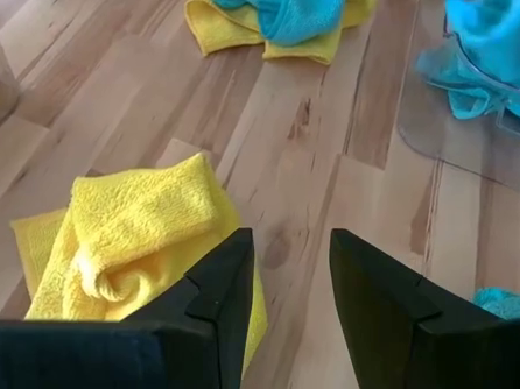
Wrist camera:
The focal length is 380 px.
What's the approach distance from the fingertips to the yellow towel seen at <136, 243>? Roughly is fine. 9 cm
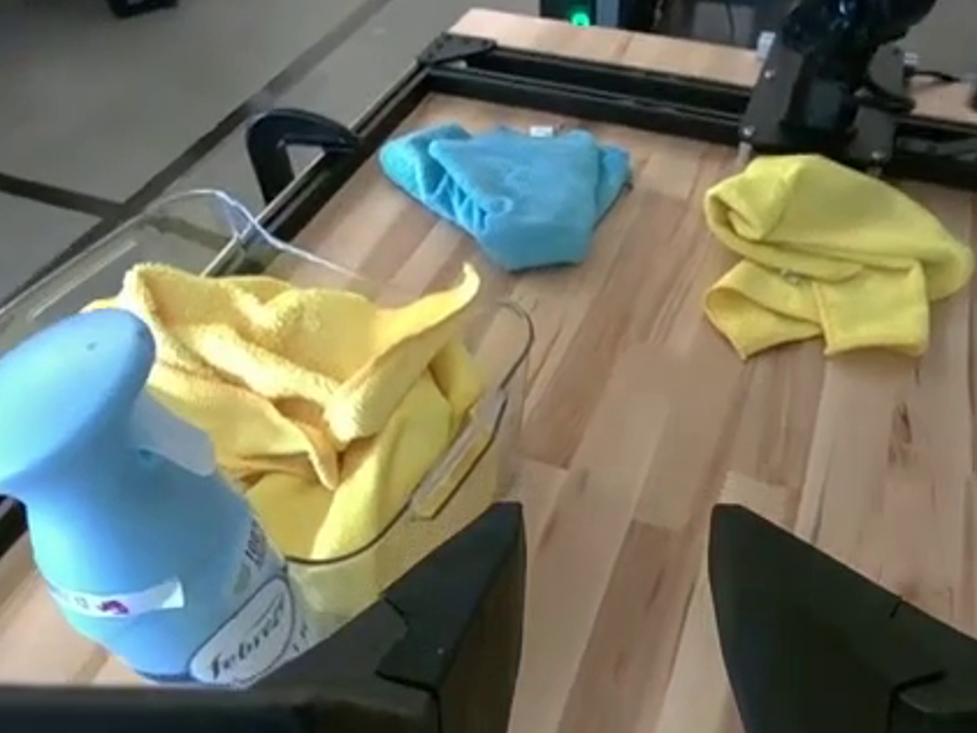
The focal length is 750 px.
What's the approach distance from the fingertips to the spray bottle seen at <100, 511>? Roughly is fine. 7 cm
